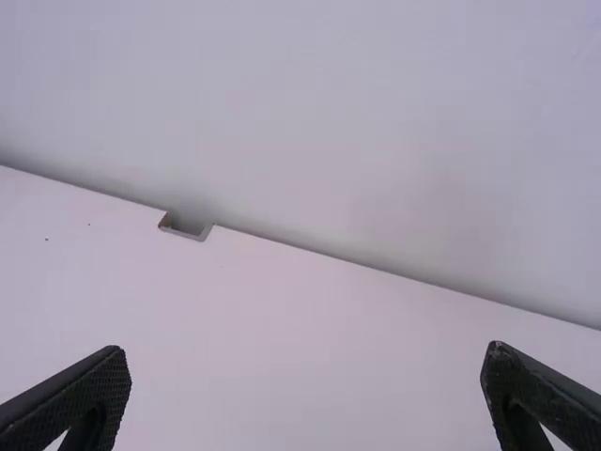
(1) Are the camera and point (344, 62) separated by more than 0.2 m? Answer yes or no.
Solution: Yes
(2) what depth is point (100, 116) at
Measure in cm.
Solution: Approximately 42.1 cm
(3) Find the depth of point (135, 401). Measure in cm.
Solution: Approximately 33.2 cm
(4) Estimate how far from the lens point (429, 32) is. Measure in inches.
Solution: Approximately 10.7 in
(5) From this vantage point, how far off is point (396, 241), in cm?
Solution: Approximately 43.9 cm
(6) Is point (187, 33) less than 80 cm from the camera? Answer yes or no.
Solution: Yes
